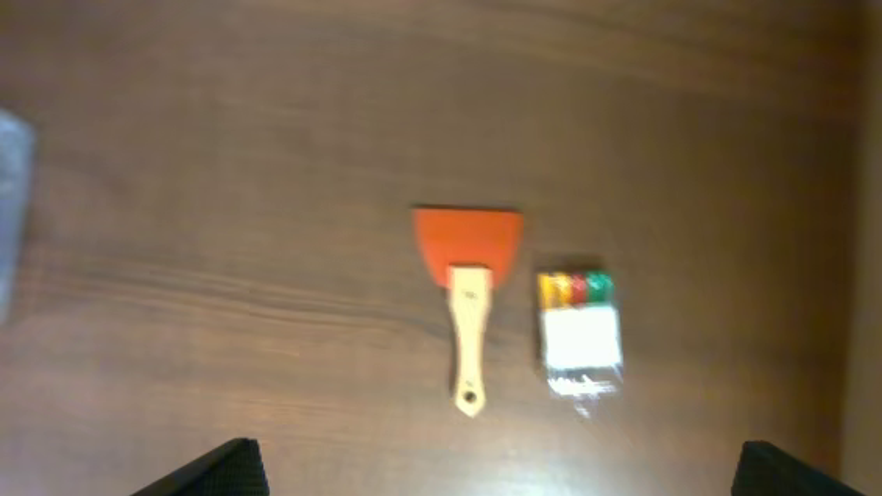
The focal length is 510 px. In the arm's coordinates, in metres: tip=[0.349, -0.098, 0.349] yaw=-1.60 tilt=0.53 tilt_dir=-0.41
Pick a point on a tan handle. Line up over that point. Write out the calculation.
Tan handle: pixel (469, 278)
Going straight down, the gripper lands at: (408, 341)
Gap right in the image ~ 0.051 m
Gap up in the image ~ 0.057 m
Image right, in the arm's axes = (cos(yaw), sin(yaw)) = (cos(-1.60), sin(-1.60)) = (-0.029, -1.000)
Image up, in the arm's axes = (-sin(yaw), cos(yaw)) = (1.000, -0.029)
Move = gap right * image right + gap up * image up = 0.051 * (-0.029, -1.000) + 0.057 * (1.000, -0.029) = (0.056, -0.053) m
New position = tip + move = (0.349, -0.098) + (0.056, -0.053) = (0.405, -0.151) m
Distance to move = sqrt(0.056**2 + (-0.053)**2) = 0.077 m
Lined up to begin with (within 0.02 m)? 0.077 >= 0.02, so no
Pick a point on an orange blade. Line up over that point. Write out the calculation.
Orange blade: pixel (469, 236)
Going straight down, the gripper lands at: (408, 341)
Gap right in the image ~ 0.052 m
Gap up in the image ~ 0.095 m
Image right, in the arm's axes = (cos(yaw), sin(yaw)) = (cos(-1.60), sin(-1.60)) = (-0.029, -1.000)
Image up, in the arm's axes = (-sin(yaw), cos(yaw)) = (1.000, -0.029)
Move = gap right * image right + gap up * image up = 0.052 * (-0.029, -1.000) + 0.095 * (1.000, -0.029) = (0.093, -0.055) m
New position = tip + move = (0.349, -0.098) + (0.093, -0.055) = (0.442, -0.153) m
Distance to move = sqrt(0.093**2 + (-0.055)**2) = 0.108 m
Lined up to begin with (within 0.02 m)? 0.108 >= 0.02, so no
